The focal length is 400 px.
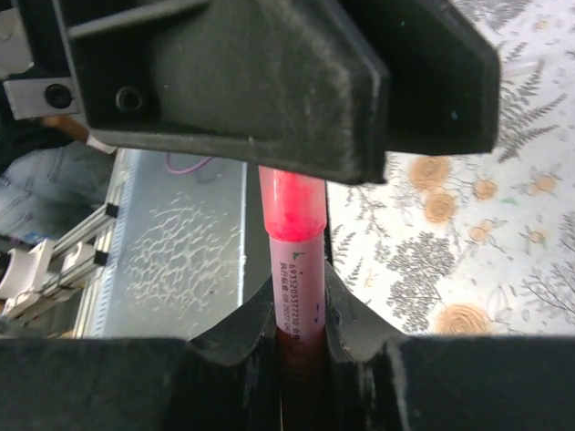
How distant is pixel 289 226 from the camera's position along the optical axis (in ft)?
0.254

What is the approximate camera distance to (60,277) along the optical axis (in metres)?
0.843

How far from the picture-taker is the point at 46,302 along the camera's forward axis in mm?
898

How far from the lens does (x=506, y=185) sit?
1.004ft

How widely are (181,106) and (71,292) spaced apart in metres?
0.910

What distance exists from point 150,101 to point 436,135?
0.230ft

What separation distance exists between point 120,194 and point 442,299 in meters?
0.733

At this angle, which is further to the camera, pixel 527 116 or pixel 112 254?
pixel 112 254

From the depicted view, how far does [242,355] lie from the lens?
64 millimetres

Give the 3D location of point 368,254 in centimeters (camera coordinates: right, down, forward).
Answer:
(7.7, 3.7, 37.0)

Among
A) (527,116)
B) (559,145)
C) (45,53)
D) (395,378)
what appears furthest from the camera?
(527,116)

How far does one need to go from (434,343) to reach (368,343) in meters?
0.042

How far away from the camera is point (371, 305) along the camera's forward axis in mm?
347

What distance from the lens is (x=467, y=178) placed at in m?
0.330

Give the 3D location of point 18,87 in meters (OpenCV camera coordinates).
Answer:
(-0.066, -0.032, 0.100)

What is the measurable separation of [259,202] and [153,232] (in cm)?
26.0

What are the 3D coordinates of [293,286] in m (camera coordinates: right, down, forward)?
(0.001, 0.015, 0.085)

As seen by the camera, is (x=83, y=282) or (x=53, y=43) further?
(x=83, y=282)

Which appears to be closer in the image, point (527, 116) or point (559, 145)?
point (559, 145)

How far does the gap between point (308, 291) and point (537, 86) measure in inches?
13.19

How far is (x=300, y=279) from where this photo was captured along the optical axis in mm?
84

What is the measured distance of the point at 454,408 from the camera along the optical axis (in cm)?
3.0

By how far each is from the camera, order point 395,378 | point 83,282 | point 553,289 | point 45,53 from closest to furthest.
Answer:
1. point 395,378
2. point 45,53
3. point 553,289
4. point 83,282
